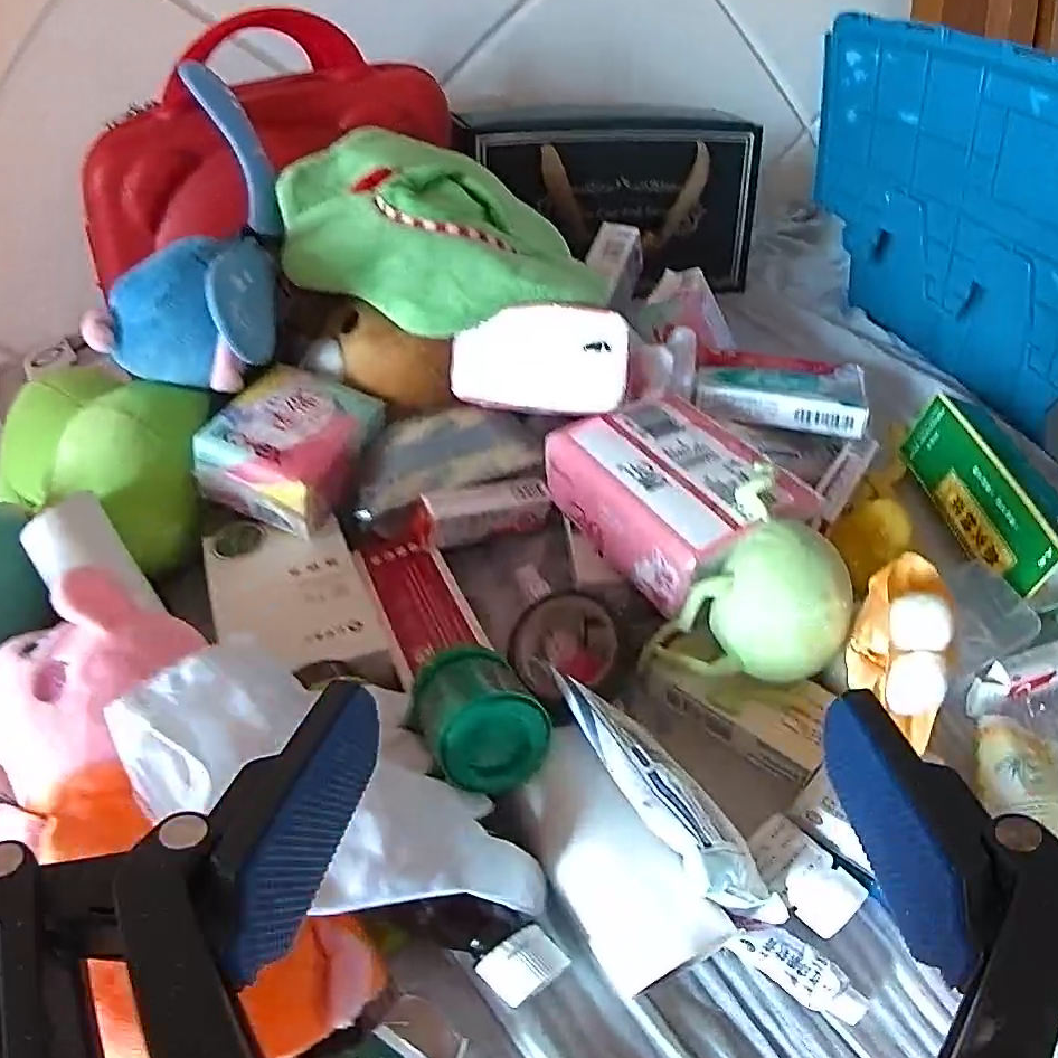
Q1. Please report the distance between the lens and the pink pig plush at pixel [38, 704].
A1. 17.1 centimetres

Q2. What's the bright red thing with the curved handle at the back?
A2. A red carrying case

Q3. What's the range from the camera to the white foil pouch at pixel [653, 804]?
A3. 19.9 centimetres

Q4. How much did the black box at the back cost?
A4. Can't tell the price from the photo.

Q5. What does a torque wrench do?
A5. It tightens fasteners to a set torque.

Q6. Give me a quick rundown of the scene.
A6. It's a cluttered pile of plush toys, small product boxes, bottles and plastic packaging in front of a tiled wall. Larger items stand around the back and side, and two gripper fingers reach in from the bottom of the frame.

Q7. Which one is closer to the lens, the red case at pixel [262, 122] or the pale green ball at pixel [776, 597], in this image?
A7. the pale green ball

